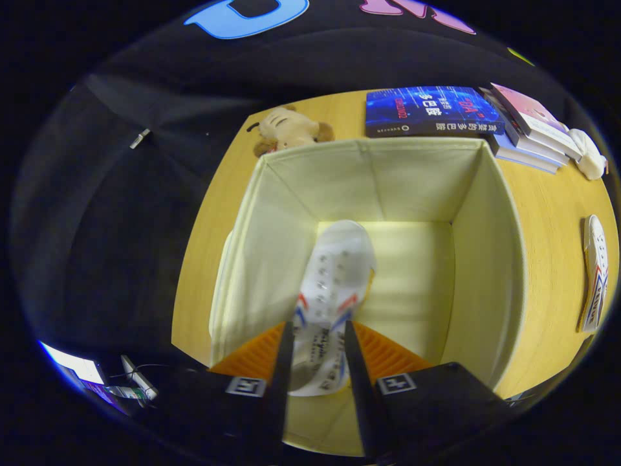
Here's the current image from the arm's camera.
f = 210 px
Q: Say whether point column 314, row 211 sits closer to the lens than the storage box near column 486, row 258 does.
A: no
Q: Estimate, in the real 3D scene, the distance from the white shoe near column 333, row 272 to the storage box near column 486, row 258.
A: 182 millimeters
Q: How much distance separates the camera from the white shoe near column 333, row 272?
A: 265 millimeters
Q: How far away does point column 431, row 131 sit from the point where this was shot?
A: 297 millimeters
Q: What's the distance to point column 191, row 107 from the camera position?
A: 592 millimeters
